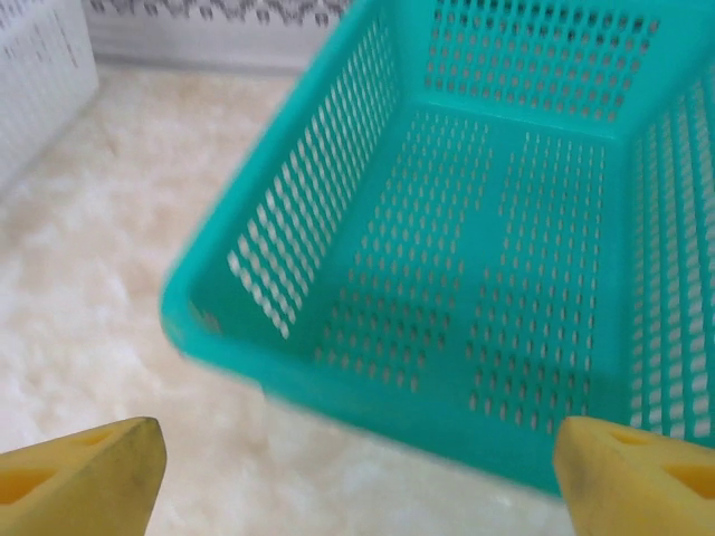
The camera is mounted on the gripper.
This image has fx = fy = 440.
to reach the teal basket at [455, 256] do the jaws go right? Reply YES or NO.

YES

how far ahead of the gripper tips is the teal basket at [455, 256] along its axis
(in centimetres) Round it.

22 cm

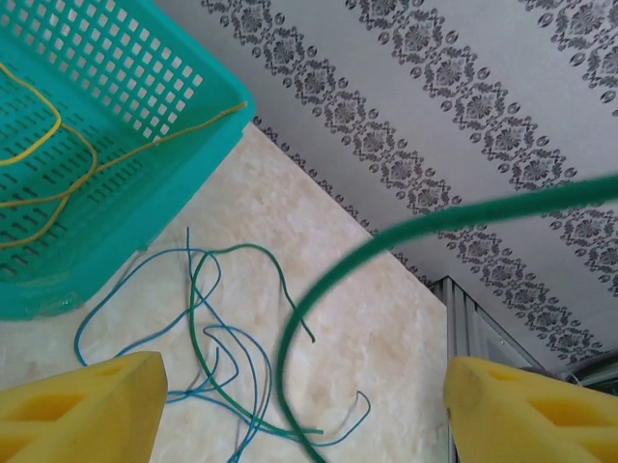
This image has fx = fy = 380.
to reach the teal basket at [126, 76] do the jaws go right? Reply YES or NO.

NO

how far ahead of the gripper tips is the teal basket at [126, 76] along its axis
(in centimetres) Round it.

28 cm

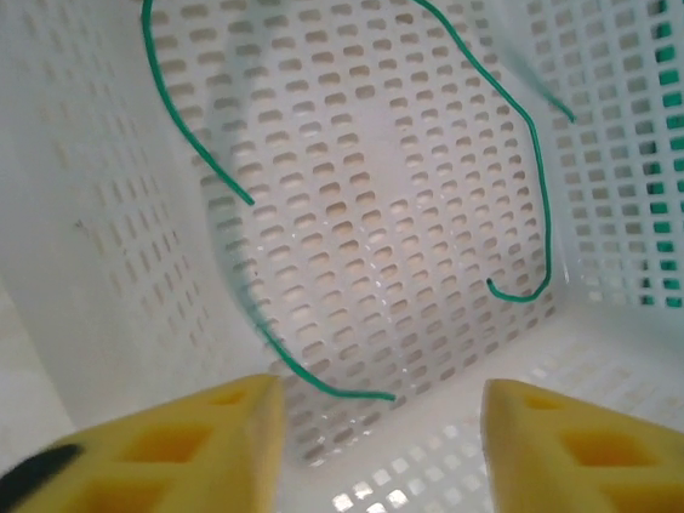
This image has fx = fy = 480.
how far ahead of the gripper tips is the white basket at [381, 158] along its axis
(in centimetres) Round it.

15 cm

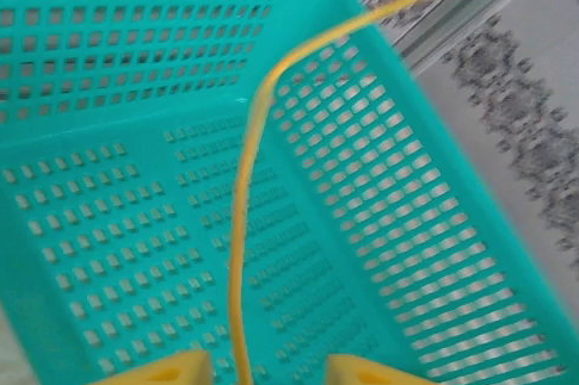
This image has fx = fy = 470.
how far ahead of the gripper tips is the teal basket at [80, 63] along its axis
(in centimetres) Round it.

17 cm

